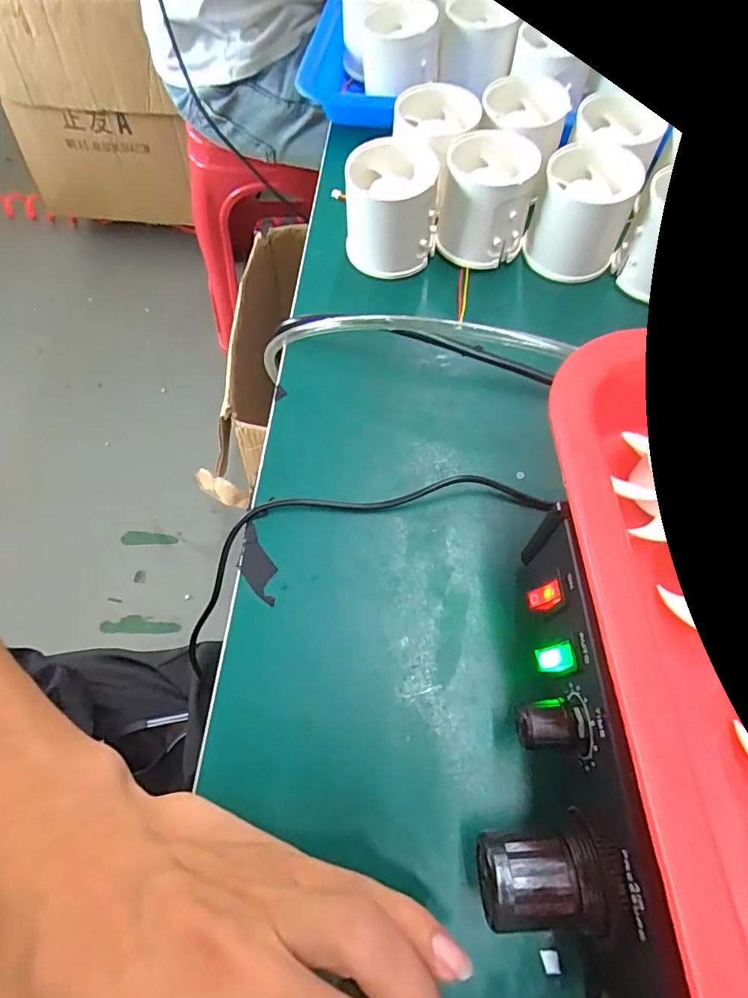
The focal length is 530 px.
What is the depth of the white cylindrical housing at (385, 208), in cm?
31.6
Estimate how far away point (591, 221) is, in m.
0.286
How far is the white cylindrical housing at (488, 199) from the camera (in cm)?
31.6
